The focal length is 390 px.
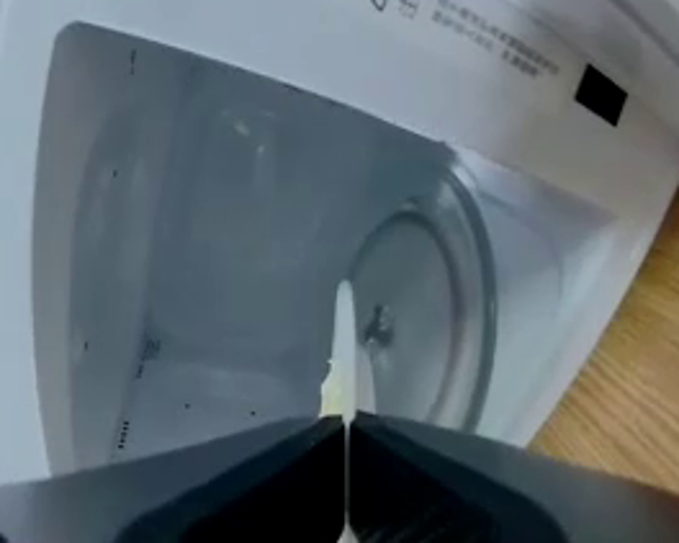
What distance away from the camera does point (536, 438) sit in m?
0.192

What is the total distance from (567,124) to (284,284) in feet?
0.945

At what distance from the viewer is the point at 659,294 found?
144mm

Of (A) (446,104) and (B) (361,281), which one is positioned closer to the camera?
(A) (446,104)

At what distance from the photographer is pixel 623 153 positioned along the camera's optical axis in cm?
10.9

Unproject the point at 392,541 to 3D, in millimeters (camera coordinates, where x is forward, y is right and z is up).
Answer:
(92, 13, -71)

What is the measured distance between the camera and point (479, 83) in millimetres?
88

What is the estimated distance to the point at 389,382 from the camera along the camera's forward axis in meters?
0.260

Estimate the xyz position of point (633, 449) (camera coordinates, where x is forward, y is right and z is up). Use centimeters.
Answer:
(14.2, 13.0, -8.3)

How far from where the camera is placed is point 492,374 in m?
0.173

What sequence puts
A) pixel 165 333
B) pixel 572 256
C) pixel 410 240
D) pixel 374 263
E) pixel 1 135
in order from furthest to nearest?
pixel 165 333, pixel 374 263, pixel 410 240, pixel 572 256, pixel 1 135

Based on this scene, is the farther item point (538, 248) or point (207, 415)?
point (207, 415)

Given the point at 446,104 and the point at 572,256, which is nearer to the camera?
the point at 446,104

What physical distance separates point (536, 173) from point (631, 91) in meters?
0.045

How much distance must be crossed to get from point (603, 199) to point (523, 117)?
0.163 ft

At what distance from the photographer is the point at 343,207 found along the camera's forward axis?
1.046 feet

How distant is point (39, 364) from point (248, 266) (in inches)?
9.75

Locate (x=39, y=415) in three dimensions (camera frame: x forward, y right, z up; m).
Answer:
(0.104, -0.094, -0.047)

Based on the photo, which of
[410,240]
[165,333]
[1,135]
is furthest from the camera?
[165,333]

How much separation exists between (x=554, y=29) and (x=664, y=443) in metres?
0.168

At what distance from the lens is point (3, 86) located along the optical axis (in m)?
0.063

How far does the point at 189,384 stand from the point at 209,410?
3.4cm

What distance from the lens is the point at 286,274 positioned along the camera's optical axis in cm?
35.1
